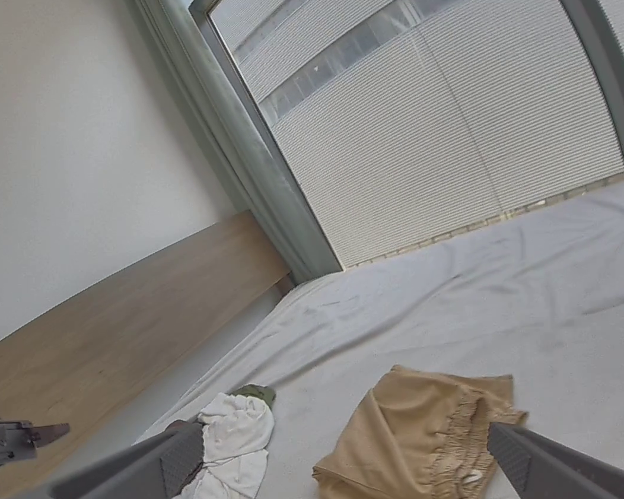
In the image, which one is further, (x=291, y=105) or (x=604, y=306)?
(x=291, y=105)

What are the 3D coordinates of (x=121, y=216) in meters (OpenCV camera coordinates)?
(-0.771, -0.140, 1.152)

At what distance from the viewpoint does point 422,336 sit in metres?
0.602

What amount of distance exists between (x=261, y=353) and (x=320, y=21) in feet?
4.567

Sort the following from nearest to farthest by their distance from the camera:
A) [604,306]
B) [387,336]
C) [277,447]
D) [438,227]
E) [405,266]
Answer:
1. [604,306]
2. [277,447]
3. [387,336]
4. [405,266]
5. [438,227]

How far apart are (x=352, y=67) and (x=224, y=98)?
1.954 feet

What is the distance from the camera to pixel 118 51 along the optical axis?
1349mm

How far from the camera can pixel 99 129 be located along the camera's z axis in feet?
3.888

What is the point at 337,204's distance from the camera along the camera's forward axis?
4.884ft

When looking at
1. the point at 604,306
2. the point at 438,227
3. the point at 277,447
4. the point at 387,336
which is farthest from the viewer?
the point at 438,227

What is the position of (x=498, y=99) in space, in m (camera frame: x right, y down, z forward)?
(0.689, -0.583, 0.979)

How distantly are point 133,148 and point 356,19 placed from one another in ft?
3.672

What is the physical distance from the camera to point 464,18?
3.046 ft

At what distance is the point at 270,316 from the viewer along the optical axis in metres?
1.303

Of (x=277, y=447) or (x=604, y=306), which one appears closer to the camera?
(x=604, y=306)

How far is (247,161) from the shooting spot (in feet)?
4.647

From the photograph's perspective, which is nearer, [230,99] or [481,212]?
[481,212]

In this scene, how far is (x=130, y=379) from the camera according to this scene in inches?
35.64

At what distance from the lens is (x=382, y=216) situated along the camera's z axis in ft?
4.540

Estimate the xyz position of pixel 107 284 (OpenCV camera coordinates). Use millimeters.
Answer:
(-726, 111, 982)

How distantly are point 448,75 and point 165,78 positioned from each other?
4.677ft

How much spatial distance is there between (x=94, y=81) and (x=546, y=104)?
1929 mm

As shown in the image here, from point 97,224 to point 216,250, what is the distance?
0.504 metres
